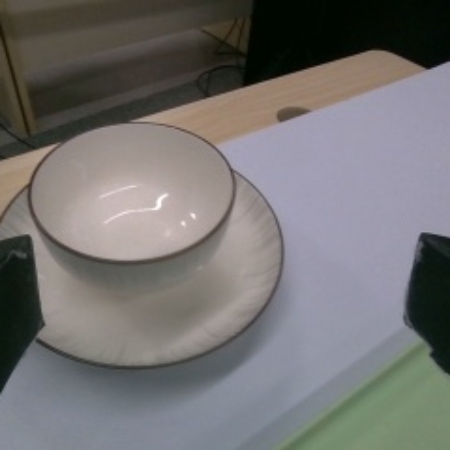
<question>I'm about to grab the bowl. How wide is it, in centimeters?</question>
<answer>About 11 cm</answer>
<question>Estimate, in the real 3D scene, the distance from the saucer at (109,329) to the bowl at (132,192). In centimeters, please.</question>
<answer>About 10 cm</answer>
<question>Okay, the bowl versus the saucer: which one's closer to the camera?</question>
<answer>The saucer</answer>
